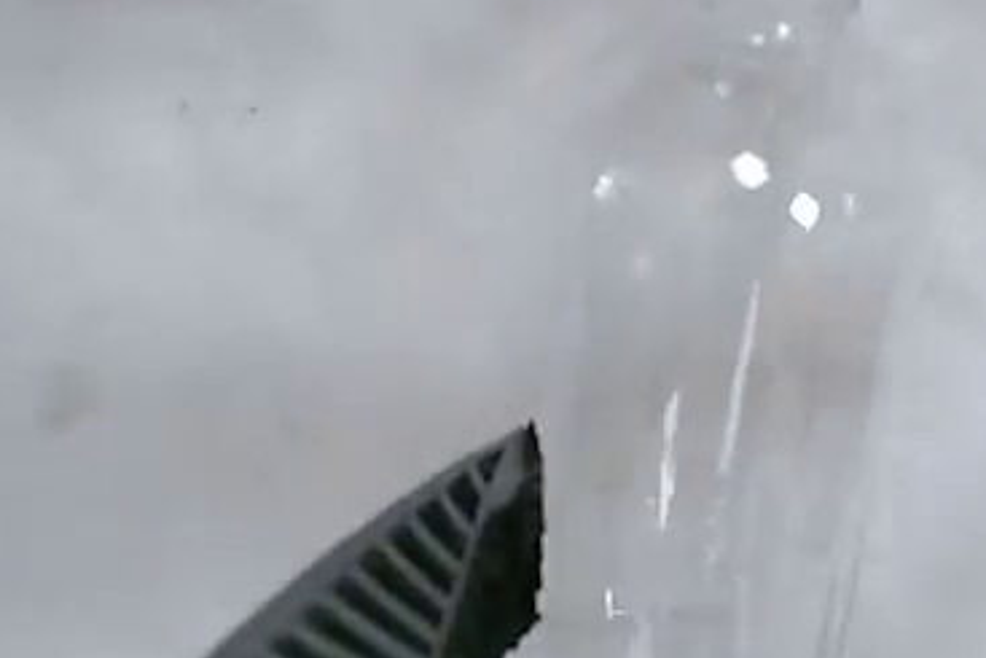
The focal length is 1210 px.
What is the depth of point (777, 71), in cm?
14.7
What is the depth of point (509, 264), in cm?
15.8
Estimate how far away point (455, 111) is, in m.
0.150
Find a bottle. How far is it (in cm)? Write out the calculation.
Pixel: (737, 253)
Opposite edges: (565, 351), (874, 391)
Apparent span = sqrt((874 - 565)^2 + (391 - 351)^2) = 312 px
Physical span: about 4.3 cm
Distance = focal length * physical span / apparent span = 1210 * 4.3 / 312 = 16.7 cm
